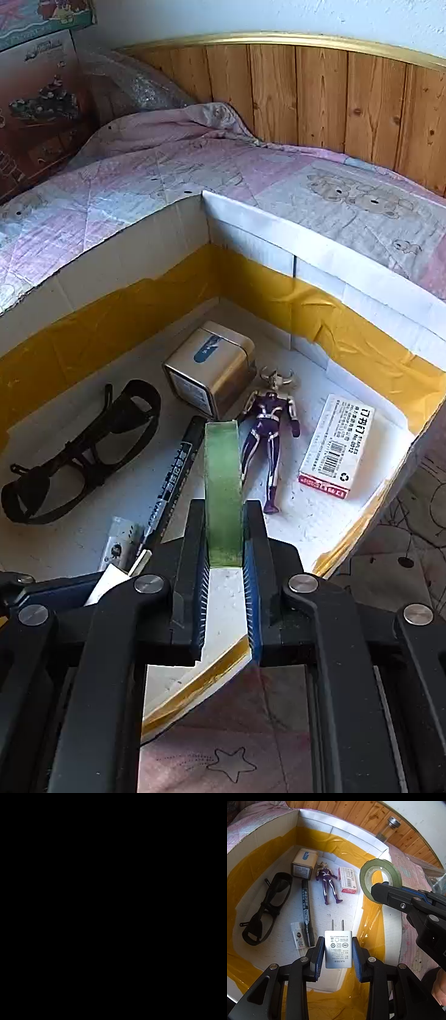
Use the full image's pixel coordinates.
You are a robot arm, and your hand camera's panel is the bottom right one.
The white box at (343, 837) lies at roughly 18.8 centimeters from the camera.
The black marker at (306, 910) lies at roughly 18.1 centimeters from the camera.
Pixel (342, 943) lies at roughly 10.7 centimeters from the camera.
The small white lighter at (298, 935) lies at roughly 16.6 centimeters from the camera.
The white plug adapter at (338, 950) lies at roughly 10.4 centimeters from the camera.
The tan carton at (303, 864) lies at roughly 16.8 centimeters from the camera.
